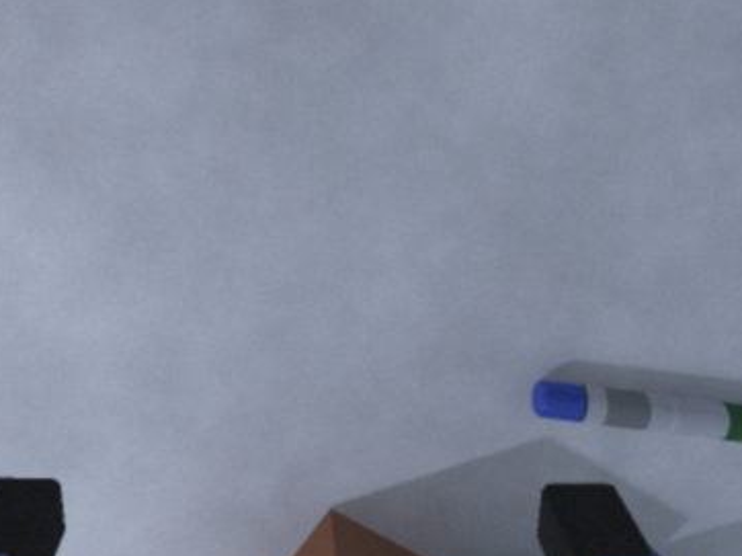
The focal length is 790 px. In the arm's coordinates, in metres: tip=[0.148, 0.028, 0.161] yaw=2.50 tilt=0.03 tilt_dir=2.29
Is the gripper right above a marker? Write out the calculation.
Marker: at (669, 415)
Where the gripper would land: (288, 214)
Offset right in the picture ≈ 0.117 m
Offset up in the picture ≈ -0.063 m
Picture right, in the arm's axes = (cos(yaw), sin(yaw)) = (cos(2.50), sin(2.50)) = (-0.801, 0.598)
Picture up, in the arm's axes = (-sin(yaw), cos(yaw)) = (-0.598, -0.801)
Move = offset right × picture right + offset up × picture up = 0.117 × (-0.801, 0.598) + (-0.063) × (-0.598, -0.801) = (-0.056, 0.120) m
Target = tip + move = (0.148, 0.028) + (-0.056, 0.120) = (0.092, 0.148) m
Distance to move = √((-0.056)² + 0.120²) = 0.132 m
Lined up (within 0.02 m)? 0.132 ≥ 0.02, so no
